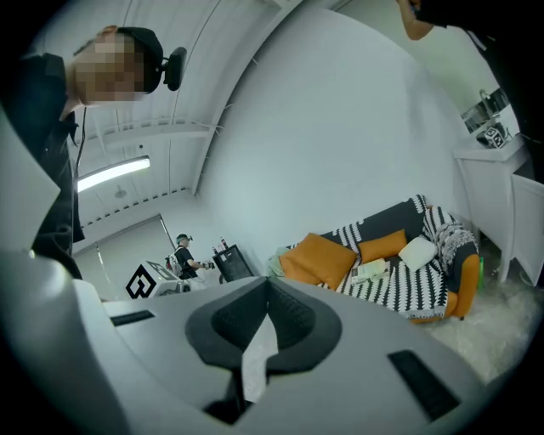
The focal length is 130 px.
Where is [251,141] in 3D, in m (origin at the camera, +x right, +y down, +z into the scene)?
(-0.244, -0.949, 1.512)

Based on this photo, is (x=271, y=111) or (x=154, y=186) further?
(x=154, y=186)

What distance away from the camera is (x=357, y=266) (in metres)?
0.891

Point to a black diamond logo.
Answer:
(141, 282)

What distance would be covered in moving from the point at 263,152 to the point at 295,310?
1.612 m

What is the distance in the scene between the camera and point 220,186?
2354 mm

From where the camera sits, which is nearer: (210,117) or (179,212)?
(210,117)

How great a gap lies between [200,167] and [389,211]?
3129 millimetres

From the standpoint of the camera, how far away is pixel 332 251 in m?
1.047

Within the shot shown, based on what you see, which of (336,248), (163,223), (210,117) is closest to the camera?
(336,248)

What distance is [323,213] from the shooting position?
1218 millimetres

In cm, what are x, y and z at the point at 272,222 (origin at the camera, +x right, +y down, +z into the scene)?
(3.1, 9.8, 174.3)

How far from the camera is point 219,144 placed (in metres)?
1.957

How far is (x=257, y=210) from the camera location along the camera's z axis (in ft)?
6.170

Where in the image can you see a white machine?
[170, 285]

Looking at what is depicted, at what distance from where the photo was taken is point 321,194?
1.168 meters

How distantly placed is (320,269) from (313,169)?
894 mm

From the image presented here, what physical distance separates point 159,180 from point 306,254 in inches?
124.52

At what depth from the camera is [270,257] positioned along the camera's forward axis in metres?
1.554
